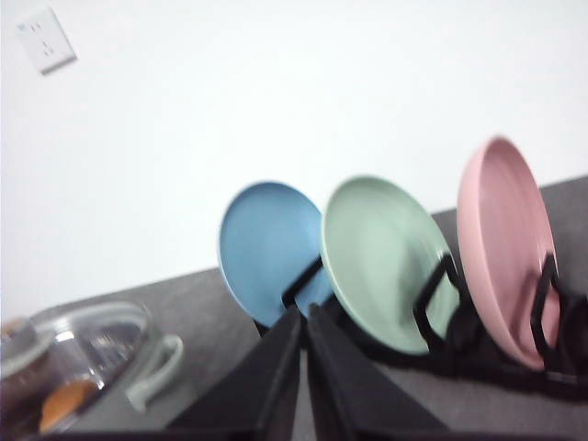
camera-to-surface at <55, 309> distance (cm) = 100.7
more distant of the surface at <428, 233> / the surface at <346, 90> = surface at <346, 90>
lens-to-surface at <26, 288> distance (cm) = 102.1
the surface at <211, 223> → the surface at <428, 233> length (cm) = 48.6
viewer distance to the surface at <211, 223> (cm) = 85.8
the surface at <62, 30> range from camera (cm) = 73.8
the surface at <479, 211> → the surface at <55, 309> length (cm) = 103.1
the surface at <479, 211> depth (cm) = 30.9
